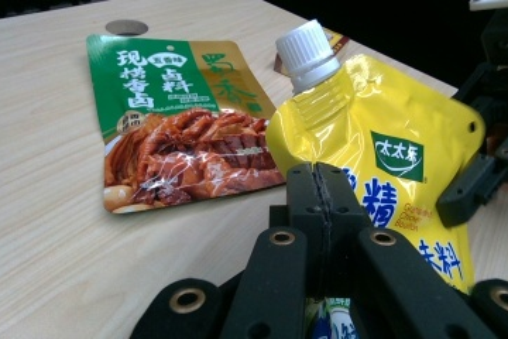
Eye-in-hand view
* **the white cap camera depth (m):** 0.13
* **distance from camera to the food pouch at (185,108) (m):** 0.28
* **required jaw opening for the white cap (m):** 0.02
